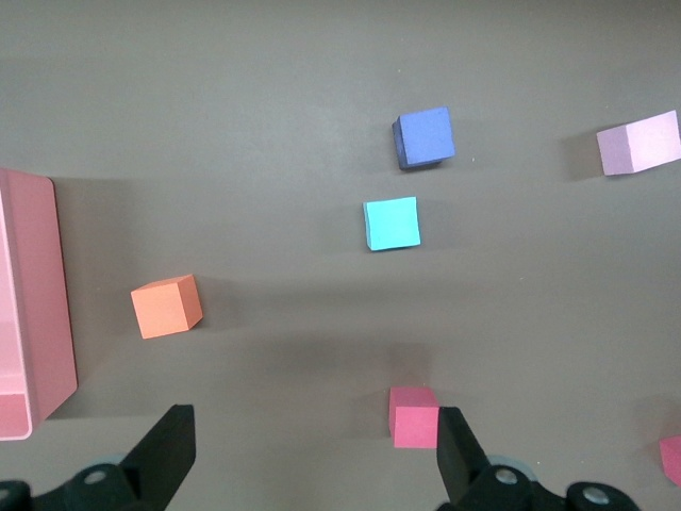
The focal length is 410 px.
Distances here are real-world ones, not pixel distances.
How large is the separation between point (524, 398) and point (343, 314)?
29.5 cm

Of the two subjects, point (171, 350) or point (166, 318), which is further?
point (171, 350)

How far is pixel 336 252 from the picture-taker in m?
0.57

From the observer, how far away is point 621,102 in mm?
550

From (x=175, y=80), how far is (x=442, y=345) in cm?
51.0

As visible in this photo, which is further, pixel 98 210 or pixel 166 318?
pixel 98 210

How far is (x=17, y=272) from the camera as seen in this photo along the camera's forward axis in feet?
1.53

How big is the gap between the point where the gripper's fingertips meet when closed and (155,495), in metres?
0.06

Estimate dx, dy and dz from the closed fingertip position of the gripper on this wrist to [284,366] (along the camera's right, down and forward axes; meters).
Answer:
(-0.074, 0.090, 0.424)

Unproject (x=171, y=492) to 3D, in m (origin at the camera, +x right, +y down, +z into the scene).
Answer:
(-0.055, 0.074, 0.130)

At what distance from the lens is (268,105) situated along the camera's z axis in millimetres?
541

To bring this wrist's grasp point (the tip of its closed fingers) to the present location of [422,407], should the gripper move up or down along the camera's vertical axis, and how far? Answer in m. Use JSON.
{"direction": "down", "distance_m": 0.130}

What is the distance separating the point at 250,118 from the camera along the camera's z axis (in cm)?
54.3

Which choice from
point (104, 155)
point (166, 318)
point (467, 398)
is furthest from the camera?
point (467, 398)

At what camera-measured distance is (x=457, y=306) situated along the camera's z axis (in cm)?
58.2

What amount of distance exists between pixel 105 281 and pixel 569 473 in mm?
735

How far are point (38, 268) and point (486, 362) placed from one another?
60.8 cm

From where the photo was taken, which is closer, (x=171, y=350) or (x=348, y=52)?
(x=348, y=52)

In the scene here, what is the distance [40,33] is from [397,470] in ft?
2.52

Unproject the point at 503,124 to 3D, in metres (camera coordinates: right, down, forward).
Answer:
(0.215, -0.183, 0.551)

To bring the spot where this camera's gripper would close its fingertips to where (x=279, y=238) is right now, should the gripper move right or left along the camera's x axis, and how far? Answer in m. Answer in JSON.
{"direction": "left", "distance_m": 0.078}

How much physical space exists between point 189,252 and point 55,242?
174 mm

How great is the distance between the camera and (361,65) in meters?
0.54

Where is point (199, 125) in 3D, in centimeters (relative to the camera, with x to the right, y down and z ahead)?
(-19.1, -17.8, 54.2)

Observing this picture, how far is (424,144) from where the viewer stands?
0.49 metres

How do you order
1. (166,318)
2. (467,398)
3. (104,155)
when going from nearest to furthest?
(166,318) < (104,155) < (467,398)

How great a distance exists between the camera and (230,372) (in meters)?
0.59
